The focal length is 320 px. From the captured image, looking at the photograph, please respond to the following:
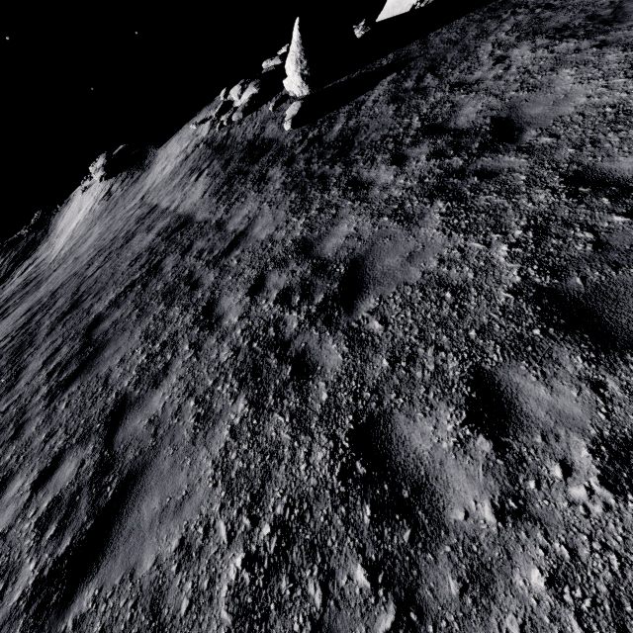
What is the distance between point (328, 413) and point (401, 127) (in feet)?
25.3

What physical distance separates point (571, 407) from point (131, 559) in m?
4.06

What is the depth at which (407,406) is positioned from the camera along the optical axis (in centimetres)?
287

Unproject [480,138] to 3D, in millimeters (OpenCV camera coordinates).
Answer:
(2992, -3245, 5785)

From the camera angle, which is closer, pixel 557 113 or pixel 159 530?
pixel 159 530

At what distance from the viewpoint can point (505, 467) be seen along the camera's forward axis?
88.4 inches

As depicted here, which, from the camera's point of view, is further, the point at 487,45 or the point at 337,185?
the point at 487,45

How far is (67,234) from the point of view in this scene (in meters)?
21.0

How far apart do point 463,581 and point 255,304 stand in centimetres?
425

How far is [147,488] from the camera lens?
354 centimetres

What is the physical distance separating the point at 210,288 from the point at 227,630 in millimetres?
5291

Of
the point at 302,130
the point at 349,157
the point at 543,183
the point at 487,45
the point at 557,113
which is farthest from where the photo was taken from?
the point at 302,130

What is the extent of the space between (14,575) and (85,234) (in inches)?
705

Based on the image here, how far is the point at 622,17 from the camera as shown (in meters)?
6.39

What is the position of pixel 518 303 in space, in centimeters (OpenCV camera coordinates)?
(199, -13, 311)

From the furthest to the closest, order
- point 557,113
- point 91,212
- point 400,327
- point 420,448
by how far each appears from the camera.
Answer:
point 91,212 > point 557,113 > point 400,327 > point 420,448

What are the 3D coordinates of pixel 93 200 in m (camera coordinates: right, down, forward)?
(-15.77, -8.22, 22.38)

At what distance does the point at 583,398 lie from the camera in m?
2.33

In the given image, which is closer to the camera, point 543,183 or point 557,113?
point 543,183

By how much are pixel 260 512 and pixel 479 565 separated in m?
1.72

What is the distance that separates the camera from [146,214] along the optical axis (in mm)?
13539

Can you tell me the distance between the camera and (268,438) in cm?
329

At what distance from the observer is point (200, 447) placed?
142 inches
